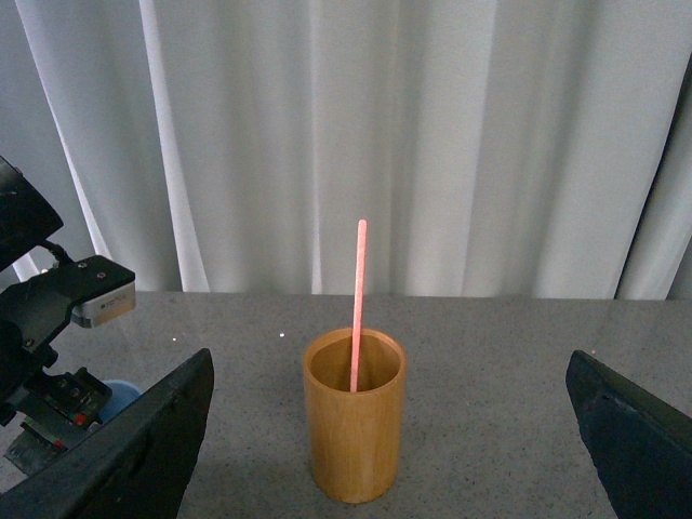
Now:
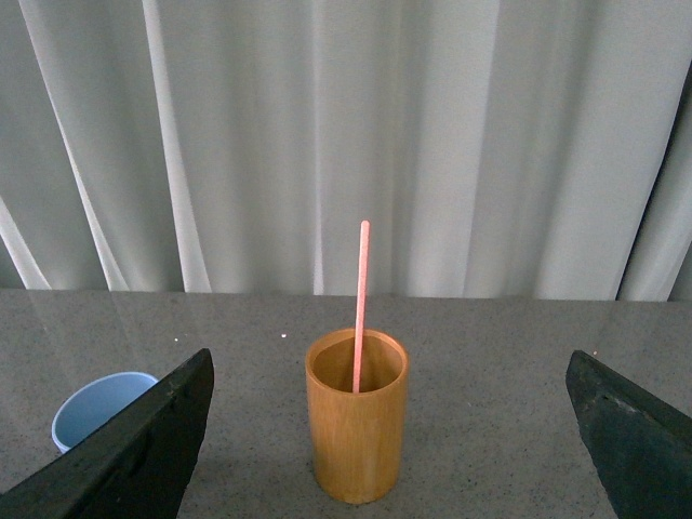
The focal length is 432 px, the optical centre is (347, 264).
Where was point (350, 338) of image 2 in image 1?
[348, 338]
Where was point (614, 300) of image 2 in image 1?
[613, 298]
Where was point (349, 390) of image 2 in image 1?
[347, 390]
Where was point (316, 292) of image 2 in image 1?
[314, 291]
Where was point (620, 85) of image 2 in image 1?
[618, 84]
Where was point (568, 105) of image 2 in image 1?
[566, 104]
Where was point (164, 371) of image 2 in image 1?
[163, 371]
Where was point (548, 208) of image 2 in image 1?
[547, 207]
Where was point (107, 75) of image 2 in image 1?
[104, 74]
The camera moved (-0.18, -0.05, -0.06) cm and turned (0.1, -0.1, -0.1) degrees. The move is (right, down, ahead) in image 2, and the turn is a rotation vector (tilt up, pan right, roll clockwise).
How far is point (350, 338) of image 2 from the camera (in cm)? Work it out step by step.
Same point in image 1: (348, 338)
Lens distortion: small
Without the rotation = (348, 338) rotated by (-0.1, 0.1, 0.1) degrees = (349, 339)
Shift in x = 349 − 350 = -1 px, too small to triangulate
Depth ≈ 37.1 cm
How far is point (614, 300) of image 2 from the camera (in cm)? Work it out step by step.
Same point in image 1: (613, 298)
Lens distortion: small
Without the rotation = (613, 298) rotated by (-0.1, 0.1, 0.1) degrees = (614, 299)
Shift in y = 299 − 300 = -1 px, too small to triangulate
Depth ≈ 65.2 cm
